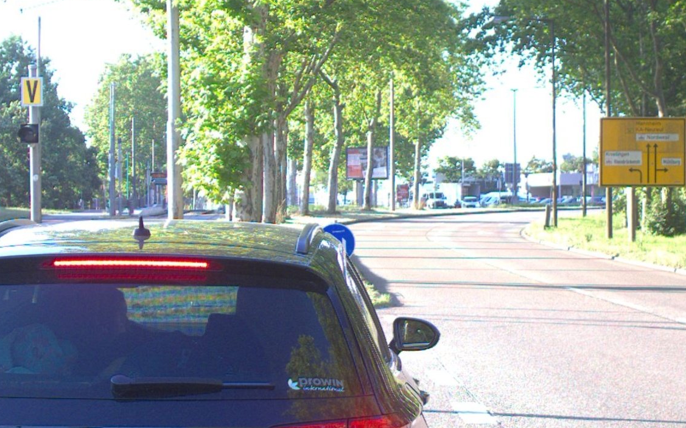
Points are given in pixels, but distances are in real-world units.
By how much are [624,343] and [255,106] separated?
19.9 m

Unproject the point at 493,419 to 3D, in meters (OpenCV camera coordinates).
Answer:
(1.05, 1.42, 14.56)

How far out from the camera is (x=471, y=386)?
1719cm

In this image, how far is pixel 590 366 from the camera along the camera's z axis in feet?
63.5

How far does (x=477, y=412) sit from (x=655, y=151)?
54108 mm

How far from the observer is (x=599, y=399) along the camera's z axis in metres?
16.1

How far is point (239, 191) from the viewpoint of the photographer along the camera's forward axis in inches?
1650

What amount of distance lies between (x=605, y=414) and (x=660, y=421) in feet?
1.65

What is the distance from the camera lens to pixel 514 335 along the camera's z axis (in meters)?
24.1

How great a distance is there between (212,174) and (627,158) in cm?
2927

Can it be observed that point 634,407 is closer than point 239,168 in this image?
Yes

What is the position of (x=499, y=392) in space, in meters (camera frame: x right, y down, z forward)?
(1.25, 1.42, 16.74)

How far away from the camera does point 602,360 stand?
20169 mm

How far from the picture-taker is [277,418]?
17.8ft

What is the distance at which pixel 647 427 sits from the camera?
1425 cm

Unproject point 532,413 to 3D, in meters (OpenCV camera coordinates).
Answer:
(1.37, 1.43, 15.08)

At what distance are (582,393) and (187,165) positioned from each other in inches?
1071

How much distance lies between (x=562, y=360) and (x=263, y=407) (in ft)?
49.1

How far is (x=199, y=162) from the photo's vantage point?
4151 centimetres
